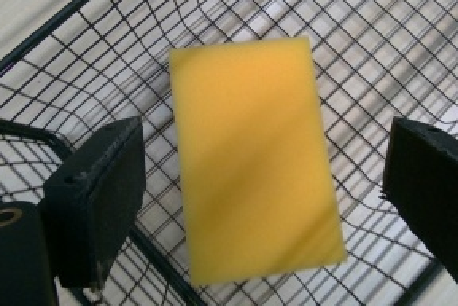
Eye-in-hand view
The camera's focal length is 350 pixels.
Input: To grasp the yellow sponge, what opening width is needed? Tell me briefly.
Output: Around 0.067 m, I'd say.
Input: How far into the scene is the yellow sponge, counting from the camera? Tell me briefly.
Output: I'd estimate 0.155 m.
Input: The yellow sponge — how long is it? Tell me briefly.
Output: I'd say 0.104 m.
